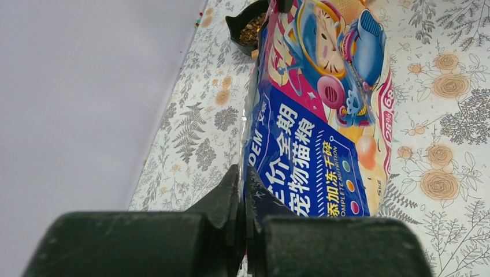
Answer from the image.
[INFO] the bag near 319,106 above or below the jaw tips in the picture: above
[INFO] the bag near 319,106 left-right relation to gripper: right
